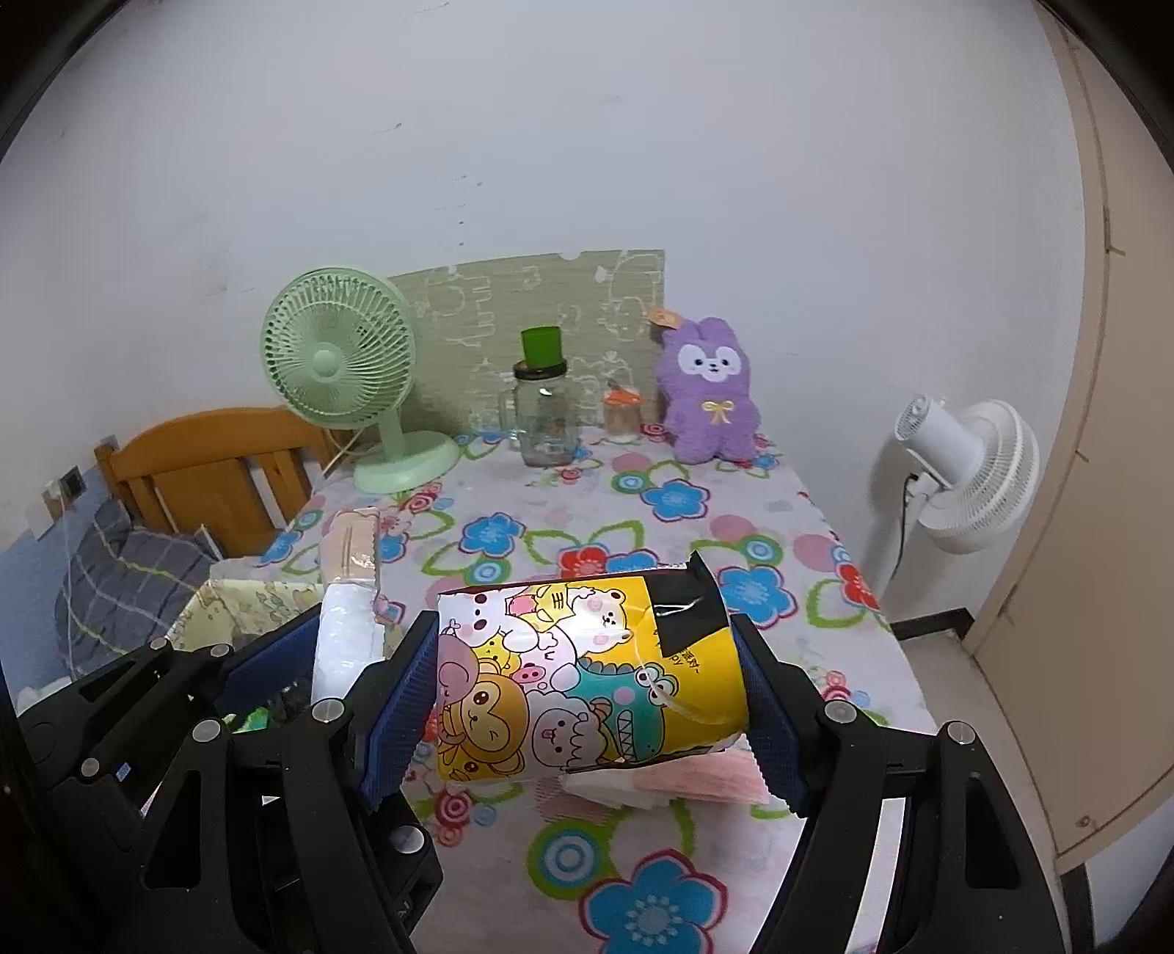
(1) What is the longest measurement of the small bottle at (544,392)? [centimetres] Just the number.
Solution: 18.8
